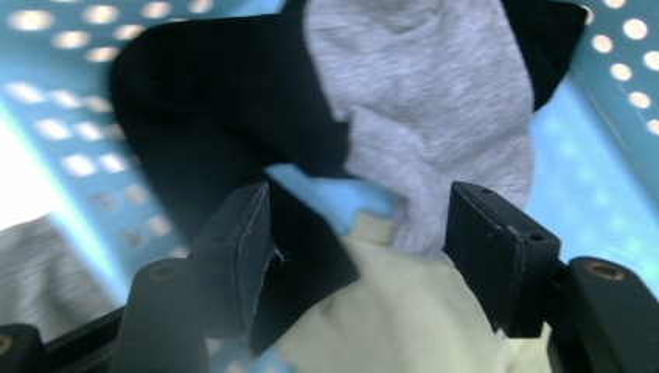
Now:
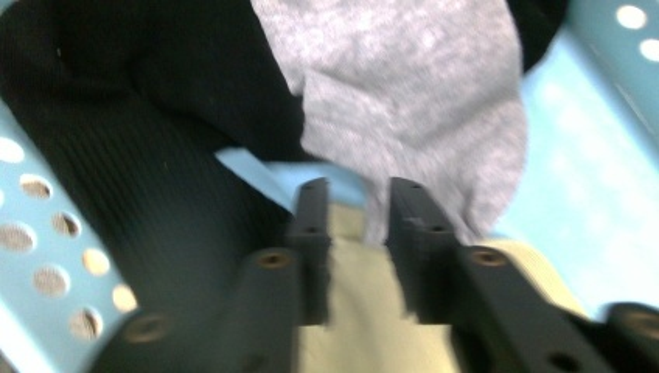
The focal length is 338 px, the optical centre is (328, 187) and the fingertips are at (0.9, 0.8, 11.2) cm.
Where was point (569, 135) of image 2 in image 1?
[568, 165]
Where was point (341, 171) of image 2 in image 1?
[374, 187]
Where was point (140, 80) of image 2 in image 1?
[206, 102]
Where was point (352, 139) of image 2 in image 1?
[390, 163]
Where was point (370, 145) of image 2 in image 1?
[404, 168]
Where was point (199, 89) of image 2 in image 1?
[256, 111]
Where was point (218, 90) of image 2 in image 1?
[273, 114]
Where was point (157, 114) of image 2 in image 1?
[219, 132]
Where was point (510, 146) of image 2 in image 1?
[519, 173]
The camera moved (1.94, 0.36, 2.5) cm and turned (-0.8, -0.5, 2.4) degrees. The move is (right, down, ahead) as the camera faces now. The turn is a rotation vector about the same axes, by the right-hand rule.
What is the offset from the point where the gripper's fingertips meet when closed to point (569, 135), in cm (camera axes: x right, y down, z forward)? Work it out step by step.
Match in image 1: (568, 165)
Lens distortion: small
Corrected for the turn = (568, 165) rotated by (0.8, 0.5, -2.4) degrees = (572, 150)
Shift in y = 150 − 135 = 15 px
Pixels from centre = 150 − 187 = -37 px
Depth = (focal length × move down − pixels from centre × move ahead) ÷ shift = (338 × 0.36 − (-37) × 2.5) ÷ 15 = (121.68 − (-92.5)) ÷ 15 = 214.18 ÷ 15 = 14.3 cm
Right of the camera = (x − centre x) × depth ÷ focal length = (569 − 328) × 14.3 ÷ 338 = 10.2 cm
Down from the camera = (y − centre y) × depth ÷ focal length = (135 − 187) × 14.3 ÷ 338 = -2.2 cm
Offset = (right, down, depth) − fingertips = (10.2, -2.2, 14.3) − (0.9, 0.8, 11.2) = (9.3, -3.0, 3.1) cm
Is that point where the fingertips would close? no
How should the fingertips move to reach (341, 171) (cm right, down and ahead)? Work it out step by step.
Match in image 1: (374, 187)
Lens distortion: small
Corrected for the turn = (374, 187) rotated by (0.8, 0.5, -2.4) degrees = (377, 180)
Shift in x = 377 − 341 = 36 px
Pixels from centre = 377 − 328 = 49 px
Depth = (focal length × move right − pixels from centre × move ahead) ÷ shift = (338 × 1.94 − 49 × 2.5) ÷ 36 = (655.72 − 122.5) ÷ 36 = 533.22 ÷ 36 = 14.8 cm
Right of the camera = (x − centre x) × depth ÷ focal length = (341 − 328) × 14.8 ÷ 338 = 0.6 cm
Down from the camera = (y − centre y) × depth ÷ focal length = (171 − 187) × 14.8 ÷ 338 = -0.7 cm
Offset = (right, down, depth) − fingertips = (0.6, -0.7, 14.8) − (0.9, 0.8, 11.2) = (-0.3, -1.5, 3.6) cm
Is that point where the fingertips would close? no
